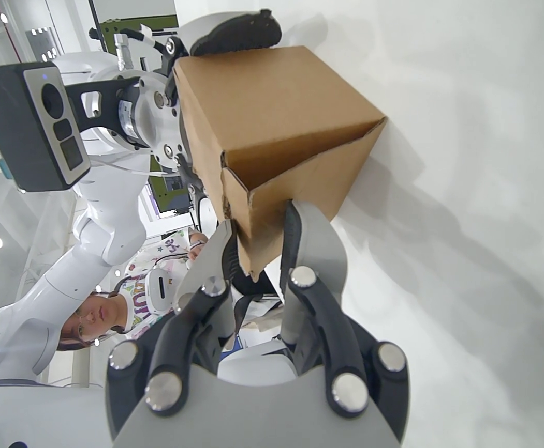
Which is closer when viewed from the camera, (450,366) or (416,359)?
(450,366)

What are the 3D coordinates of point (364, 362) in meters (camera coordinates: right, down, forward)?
(0.027, 0.041, 0.071)

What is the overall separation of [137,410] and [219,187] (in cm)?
9.0

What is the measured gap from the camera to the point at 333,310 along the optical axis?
0.08m

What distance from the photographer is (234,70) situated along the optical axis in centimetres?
12.3

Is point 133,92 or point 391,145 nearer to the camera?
point 391,145

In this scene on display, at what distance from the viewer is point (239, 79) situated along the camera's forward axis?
0.12 metres

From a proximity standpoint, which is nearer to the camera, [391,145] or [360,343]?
[360,343]

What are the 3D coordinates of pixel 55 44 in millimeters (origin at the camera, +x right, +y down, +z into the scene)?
(-4687, -3884, 4777)

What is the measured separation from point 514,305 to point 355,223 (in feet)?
0.30

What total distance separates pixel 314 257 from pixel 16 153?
6.22 inches

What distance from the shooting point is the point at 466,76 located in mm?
78

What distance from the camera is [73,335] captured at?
711 mm

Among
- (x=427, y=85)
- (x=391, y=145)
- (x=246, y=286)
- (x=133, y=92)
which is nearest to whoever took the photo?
(x=427, y=85)

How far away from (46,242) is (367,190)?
7.07 metres

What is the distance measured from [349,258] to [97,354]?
5676 mm

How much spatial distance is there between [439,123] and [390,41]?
41 mm

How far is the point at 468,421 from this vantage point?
4.79 inches

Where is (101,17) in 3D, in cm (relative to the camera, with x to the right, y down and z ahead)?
(-90.5, -109.5, 118.8)

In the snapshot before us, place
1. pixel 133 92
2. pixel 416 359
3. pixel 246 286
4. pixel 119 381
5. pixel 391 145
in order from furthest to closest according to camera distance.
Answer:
1. pixel 246 286
2. pixel 133 92
3. pixel 416 359
4. pixel 391 145
5. pixel 119 381

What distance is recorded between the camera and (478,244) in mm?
93

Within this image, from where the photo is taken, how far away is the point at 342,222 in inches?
6.92

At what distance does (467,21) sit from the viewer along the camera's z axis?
0.234 ft
